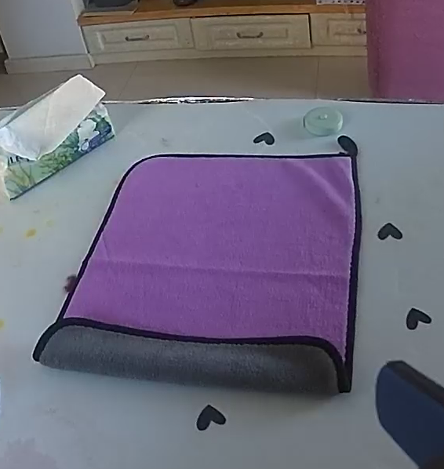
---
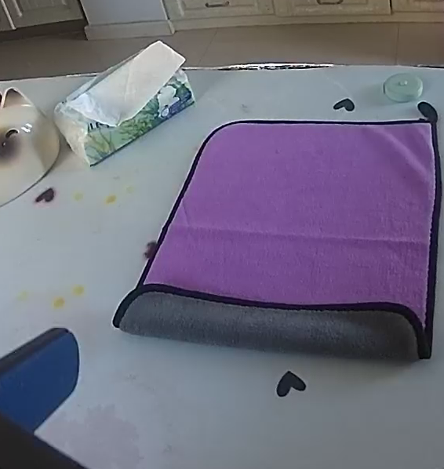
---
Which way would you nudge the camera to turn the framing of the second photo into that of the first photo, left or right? right
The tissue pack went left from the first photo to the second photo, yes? no
